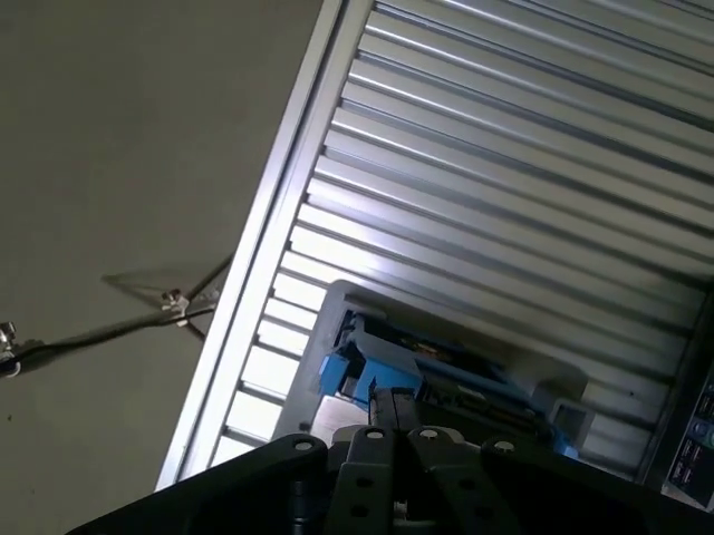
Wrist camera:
Query: How far off is the spot at pixel <402, 37> from whoever took this picture, in m? Return JSON.
Result: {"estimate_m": 0.352}
Query: Work out how far the spot at pixel <61, 484> is from the camera's viewpoint. In m, please. Return JSON.
Result: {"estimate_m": 1.201}
Query: The spot at pixel <654, 32> is it farther from camera than the spot at pixel <21, 33>? Return JSON.
Result: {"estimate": false}
Query: Please report the distance between the lens and the spot at pixel <450, 249>. In m, please. Return JSON.
Result: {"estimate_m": 0.352}
